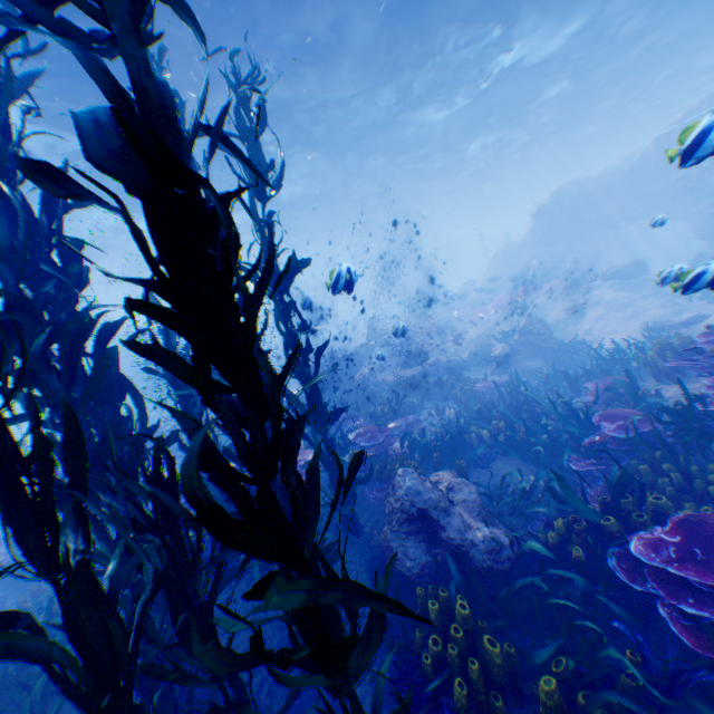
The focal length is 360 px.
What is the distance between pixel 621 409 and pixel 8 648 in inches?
308

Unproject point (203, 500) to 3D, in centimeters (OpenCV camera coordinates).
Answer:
(-63, 59, 147)

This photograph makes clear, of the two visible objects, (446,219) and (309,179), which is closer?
(309,179)

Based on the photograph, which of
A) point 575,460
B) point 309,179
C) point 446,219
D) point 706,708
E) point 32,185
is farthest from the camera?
point 446,219

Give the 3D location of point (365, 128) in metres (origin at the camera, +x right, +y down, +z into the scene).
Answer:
(0.42, -11.36, 17.78)

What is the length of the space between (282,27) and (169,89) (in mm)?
12474

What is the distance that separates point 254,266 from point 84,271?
3.42 m

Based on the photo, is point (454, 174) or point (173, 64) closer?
point (173, 64)

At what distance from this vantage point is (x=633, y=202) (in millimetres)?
23234

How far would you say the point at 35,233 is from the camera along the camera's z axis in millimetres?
3518

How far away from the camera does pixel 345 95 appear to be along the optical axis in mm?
14672

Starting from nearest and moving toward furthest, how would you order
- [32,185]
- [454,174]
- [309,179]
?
1. [32,185]
2. [309,179]
3. [454,174]

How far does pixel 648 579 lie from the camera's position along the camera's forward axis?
11.7 feet

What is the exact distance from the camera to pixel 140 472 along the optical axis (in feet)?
12.3

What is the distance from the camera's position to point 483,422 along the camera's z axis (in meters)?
8.89

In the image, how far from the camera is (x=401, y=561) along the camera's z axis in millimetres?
4859

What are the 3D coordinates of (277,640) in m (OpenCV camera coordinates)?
(-0.93, 3.32, 4.18)

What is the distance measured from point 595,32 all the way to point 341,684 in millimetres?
22854

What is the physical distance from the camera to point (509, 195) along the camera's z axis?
139ft

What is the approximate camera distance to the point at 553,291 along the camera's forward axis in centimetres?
2283

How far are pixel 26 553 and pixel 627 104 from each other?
3505 centimetres

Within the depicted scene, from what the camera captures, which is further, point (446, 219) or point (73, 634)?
point (446, 219)

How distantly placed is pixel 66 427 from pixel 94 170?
59.9 feet
